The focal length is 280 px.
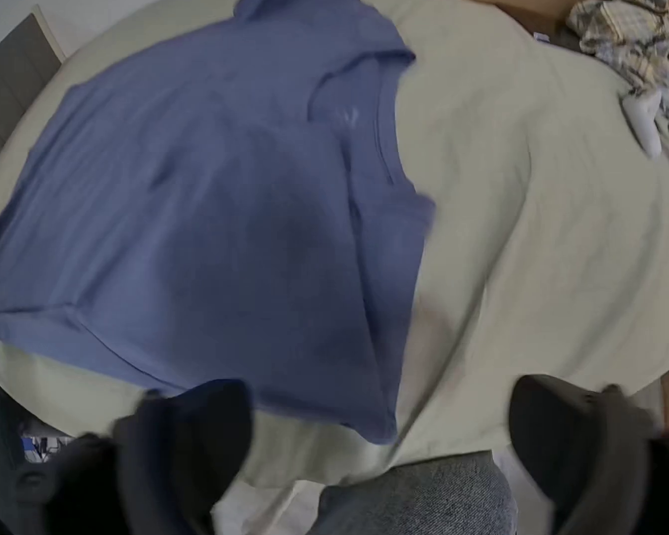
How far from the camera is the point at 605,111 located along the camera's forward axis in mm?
170

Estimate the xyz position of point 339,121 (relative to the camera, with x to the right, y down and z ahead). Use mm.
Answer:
(1, -112, 199)

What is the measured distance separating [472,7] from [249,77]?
34.9 centimetres

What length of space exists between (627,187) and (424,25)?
0.29 m

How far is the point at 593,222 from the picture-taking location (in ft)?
0.47

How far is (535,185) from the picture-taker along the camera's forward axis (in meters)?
0.16

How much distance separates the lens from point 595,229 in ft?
0.46

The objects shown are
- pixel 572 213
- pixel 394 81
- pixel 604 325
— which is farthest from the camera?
pixel 394 81

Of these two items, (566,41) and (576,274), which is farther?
(566,41)

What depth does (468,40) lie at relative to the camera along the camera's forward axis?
225 millimetres

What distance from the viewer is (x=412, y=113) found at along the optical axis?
0.19m

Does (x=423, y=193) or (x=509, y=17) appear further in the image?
(x=509, y=17)

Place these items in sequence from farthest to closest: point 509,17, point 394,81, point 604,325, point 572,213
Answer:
point 509,17, point 394,81, point 572,213, point 604,325

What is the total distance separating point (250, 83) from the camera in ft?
0.72

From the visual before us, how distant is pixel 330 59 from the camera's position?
0.21 m

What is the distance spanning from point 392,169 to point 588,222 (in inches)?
5.92

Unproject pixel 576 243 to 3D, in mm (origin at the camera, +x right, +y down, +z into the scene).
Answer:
(161, -14, 142)

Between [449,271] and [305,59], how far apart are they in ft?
0.75

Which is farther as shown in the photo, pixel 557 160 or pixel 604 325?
pixel 557 160

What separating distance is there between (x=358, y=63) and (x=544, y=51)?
248mm

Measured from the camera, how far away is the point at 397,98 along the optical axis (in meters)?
0.20

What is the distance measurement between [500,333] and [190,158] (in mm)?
260

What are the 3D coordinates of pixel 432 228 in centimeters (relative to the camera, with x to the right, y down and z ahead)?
(6.0, -2.4, 16.6)
